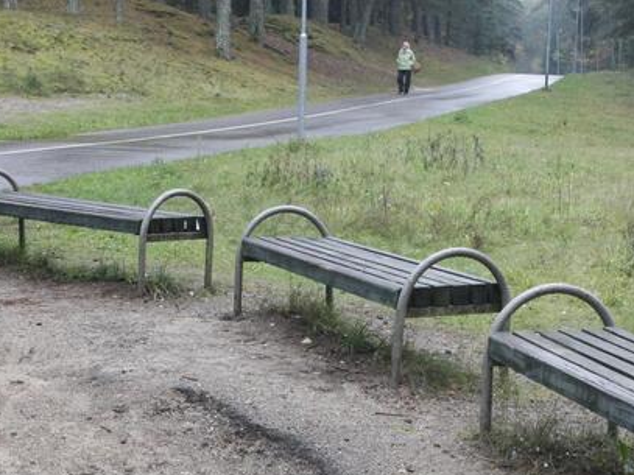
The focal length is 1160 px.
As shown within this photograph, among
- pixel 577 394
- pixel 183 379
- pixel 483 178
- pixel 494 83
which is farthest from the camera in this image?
pixel 494 83

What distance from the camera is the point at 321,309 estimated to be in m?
8.21

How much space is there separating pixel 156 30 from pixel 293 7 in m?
17.4

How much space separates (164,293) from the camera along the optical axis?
898 cm

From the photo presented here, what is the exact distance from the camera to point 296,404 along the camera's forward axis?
6178 millimetres

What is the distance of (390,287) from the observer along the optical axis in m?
6.65

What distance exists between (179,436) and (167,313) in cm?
285

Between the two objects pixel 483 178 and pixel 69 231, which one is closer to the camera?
pixel 69 231

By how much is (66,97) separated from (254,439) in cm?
2541

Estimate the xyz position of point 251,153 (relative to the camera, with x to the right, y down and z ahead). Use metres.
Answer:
(-1.05, -1.35, 18.58)

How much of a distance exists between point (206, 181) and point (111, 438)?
966 centimetres

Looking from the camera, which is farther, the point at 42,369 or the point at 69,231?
the point at 69,231

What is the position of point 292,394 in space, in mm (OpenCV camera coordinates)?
(-135, 861, 6359)

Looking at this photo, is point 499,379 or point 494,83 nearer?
point 499,379

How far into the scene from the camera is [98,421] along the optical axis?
5.83m

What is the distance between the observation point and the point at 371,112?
3126 centimetres

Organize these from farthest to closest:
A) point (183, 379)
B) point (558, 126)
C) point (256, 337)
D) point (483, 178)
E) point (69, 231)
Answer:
point (558, 126)
point (483, 178)
point (69, 231)
point (256, 337)
point (183, 379)

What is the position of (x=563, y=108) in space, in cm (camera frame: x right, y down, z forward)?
(809, -425, 3761)

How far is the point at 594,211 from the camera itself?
43.2ft

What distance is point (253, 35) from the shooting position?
45960 mm

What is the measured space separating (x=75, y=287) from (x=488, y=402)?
15.0ft

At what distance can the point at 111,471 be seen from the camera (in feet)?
16.8

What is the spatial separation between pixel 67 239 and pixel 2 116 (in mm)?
14371
